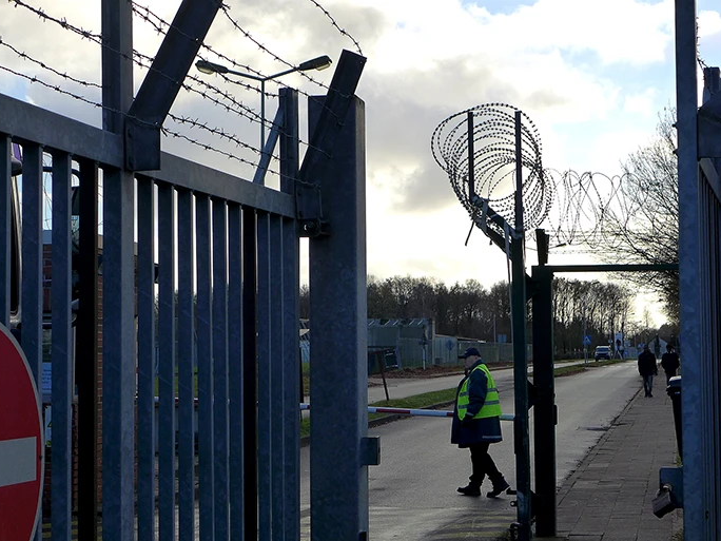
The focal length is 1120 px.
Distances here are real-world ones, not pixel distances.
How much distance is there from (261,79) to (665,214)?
3236 centimetres

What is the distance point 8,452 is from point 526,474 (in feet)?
19.6

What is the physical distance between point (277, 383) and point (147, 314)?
1003mm

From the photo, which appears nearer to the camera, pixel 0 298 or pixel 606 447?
pixel 0 298

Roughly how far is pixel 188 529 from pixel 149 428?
1.45 ft

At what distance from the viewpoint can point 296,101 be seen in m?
4.09

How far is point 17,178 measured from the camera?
5.69 m

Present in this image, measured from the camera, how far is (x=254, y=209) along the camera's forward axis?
12.2 ft

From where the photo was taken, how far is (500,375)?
59039mm

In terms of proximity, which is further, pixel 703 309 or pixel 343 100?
pixel 343 100

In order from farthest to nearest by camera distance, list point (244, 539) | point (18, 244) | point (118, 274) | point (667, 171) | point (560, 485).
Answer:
1. point (667, 171)
2. point (560, 485)
3. point (18, 244)
4. point (244, 539)
5. point (118, 274)

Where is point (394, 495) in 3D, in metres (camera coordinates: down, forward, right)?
(2.59, 12.92, 0.39)

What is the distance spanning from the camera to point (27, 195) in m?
2.47

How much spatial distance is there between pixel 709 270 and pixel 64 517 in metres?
2.19

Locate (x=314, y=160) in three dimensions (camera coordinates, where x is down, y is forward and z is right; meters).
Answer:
(-0.41, 4.19, -0.17)

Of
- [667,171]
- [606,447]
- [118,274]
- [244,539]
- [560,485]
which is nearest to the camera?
[118,274]

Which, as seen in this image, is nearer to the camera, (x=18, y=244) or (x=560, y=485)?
(x=18, y=244)

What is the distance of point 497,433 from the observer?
40.3 ft

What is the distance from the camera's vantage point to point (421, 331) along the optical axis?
78.8 meters

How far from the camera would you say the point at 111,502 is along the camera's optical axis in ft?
9.20

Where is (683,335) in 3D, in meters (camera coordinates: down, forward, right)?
(0.17, 2.86, 0.83)

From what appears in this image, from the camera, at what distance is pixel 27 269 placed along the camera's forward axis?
2.49 metres

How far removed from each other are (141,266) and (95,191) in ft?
0.93
